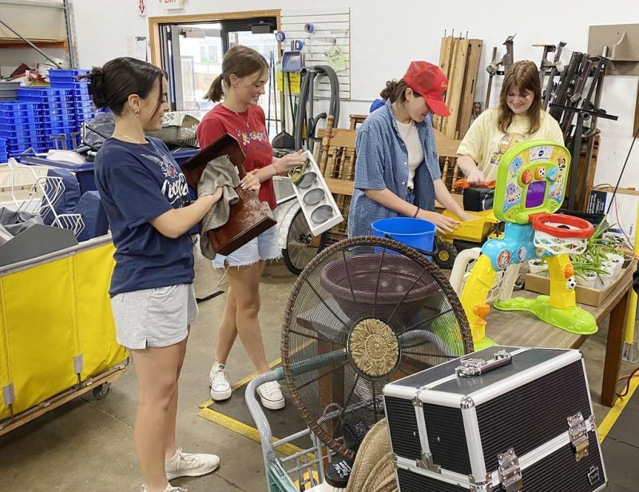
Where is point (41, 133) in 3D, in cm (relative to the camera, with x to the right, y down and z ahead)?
(-289, -117, 626)

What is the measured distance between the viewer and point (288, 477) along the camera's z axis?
1.47 meters

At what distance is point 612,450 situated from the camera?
8.70 feet

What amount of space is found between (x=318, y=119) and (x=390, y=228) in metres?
3.83

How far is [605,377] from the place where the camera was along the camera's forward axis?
2955 mm

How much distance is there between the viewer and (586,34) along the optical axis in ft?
14.1

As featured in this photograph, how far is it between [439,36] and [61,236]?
361cm

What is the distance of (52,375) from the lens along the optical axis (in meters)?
2.67

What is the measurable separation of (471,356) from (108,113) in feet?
17.1

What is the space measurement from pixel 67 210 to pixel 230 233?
1.72 m

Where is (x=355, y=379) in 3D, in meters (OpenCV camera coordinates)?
(0.09, 0.32, 1.46)

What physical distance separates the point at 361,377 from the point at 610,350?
6.34 feet

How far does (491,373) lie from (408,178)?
1.41m

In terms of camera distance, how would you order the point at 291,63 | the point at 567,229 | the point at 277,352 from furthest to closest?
the point at 291,63
the point at 277,352
the point at 567,229

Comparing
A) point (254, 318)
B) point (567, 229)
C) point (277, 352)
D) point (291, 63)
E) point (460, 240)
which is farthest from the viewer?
point (291, 63)

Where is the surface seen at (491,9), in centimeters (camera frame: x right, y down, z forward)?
(134, -184, 469)

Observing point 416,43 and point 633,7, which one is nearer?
point 633,7

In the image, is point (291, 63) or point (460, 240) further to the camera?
point (291, 63)

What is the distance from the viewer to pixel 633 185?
4.30 m

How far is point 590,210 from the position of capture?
4242mm

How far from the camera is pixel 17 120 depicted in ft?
19.5

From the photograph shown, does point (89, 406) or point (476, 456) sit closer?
point (476, 456)

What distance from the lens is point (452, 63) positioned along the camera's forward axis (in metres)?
4.77
